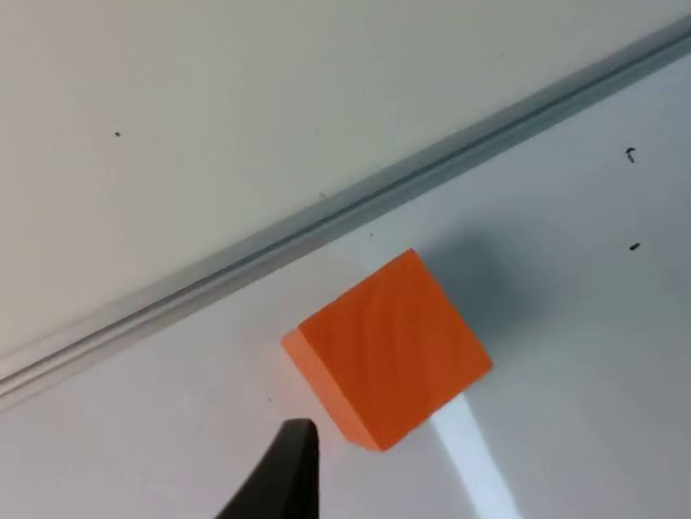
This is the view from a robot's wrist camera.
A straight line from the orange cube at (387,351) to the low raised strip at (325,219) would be 8.1 centimeters long.
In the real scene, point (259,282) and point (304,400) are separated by 5.0 centimeters, point to point.
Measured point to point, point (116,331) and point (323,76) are 13.9 centimeters apart.
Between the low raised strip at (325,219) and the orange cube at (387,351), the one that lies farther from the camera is the low raised strip.
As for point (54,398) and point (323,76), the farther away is point (323,76).
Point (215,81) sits 29.0 centimeters from the camera.
